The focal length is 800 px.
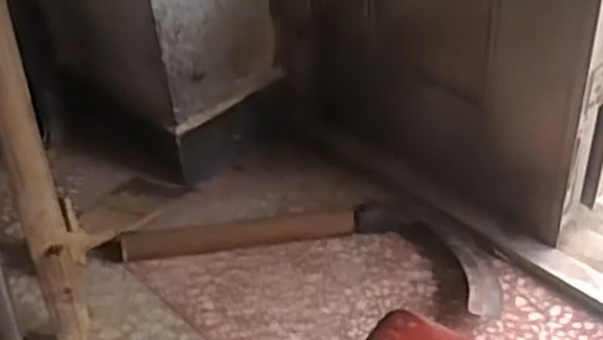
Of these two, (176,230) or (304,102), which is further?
(304,102)

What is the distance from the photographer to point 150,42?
1.060 metres

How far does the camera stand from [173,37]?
41.46 inches

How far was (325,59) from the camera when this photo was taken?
1229 mm

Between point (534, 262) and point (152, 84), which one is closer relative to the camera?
point (534, 262)

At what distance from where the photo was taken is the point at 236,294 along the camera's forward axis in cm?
100.2

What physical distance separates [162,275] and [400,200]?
1.077 ft

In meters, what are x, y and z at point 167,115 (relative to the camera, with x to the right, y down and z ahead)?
(-0.189, -0.077, 1.121)

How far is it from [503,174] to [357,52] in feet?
0.941

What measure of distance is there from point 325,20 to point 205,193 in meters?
0.314

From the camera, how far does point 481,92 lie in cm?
109.2

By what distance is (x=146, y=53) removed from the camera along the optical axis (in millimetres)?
1097

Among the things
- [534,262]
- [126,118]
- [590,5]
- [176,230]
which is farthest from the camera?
[126,118]

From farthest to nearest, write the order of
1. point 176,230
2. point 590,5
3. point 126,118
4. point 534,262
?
point 126,118, point 176,230, point 534,262, point 590,5

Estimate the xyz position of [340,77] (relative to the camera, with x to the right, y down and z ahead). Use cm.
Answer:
(6.0, -14.3, 122.8)

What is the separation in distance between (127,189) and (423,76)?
46.7 cm

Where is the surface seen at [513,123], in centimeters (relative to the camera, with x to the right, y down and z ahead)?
(26.7, -5.9, 100.8)

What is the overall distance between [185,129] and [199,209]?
11.7 cm

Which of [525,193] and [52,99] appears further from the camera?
[52,99]

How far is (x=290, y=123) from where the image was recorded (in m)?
1.291

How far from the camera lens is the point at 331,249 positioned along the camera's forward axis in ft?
3.432

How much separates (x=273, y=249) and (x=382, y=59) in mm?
331

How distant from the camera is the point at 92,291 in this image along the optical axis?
1038mm
